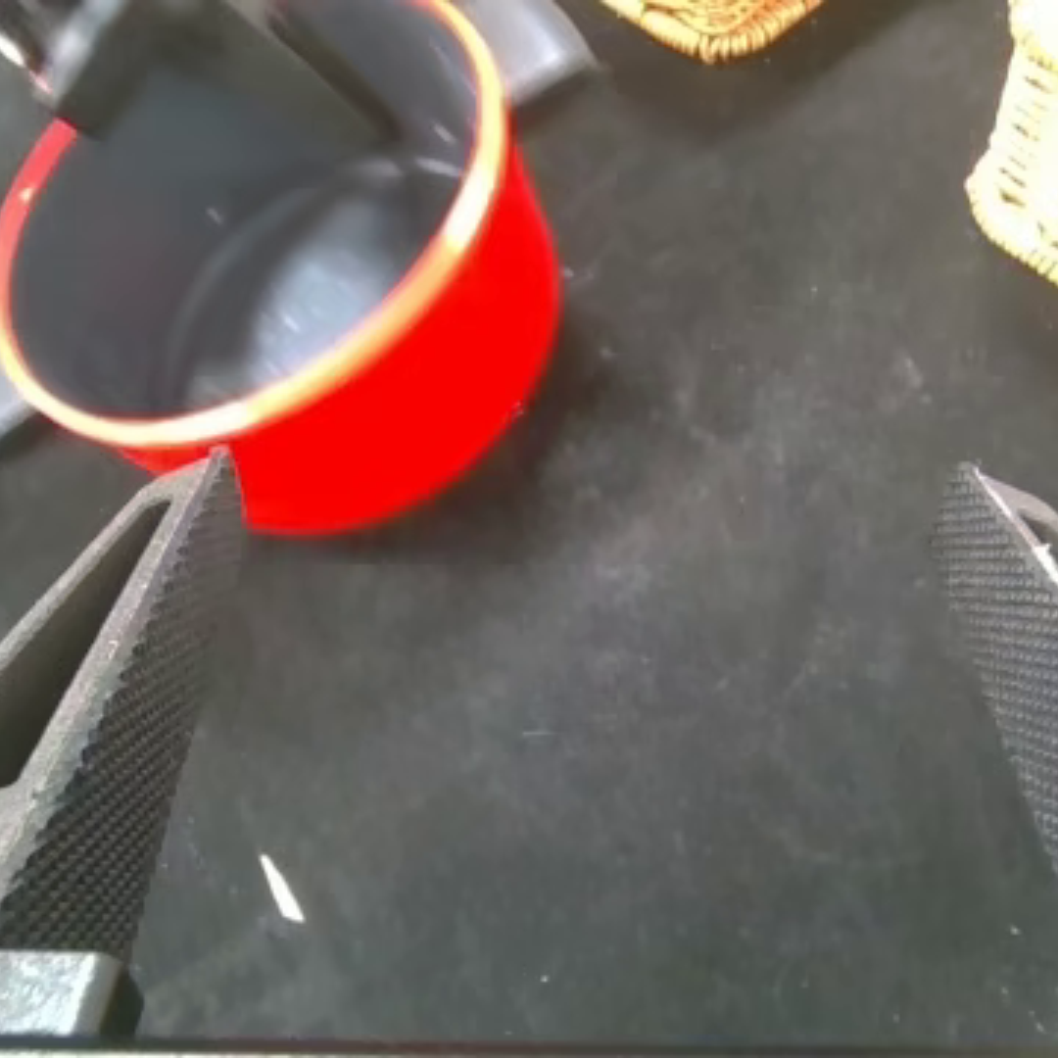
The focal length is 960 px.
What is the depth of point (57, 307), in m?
0.270
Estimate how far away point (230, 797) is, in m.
0.265
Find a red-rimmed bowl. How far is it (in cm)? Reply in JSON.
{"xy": [271, 292], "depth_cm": 31.1}
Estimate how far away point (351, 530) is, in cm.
29.0
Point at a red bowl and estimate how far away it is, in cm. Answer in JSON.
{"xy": [357, 427], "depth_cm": 23.3}
